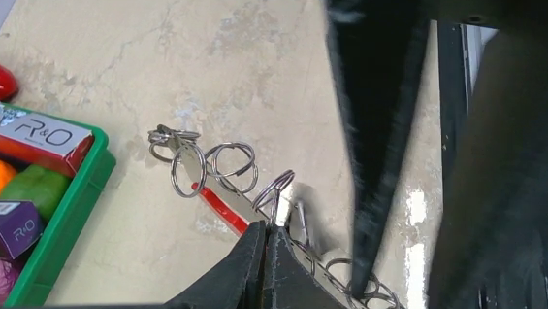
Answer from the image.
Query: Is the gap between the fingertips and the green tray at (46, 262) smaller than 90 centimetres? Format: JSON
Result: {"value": true}
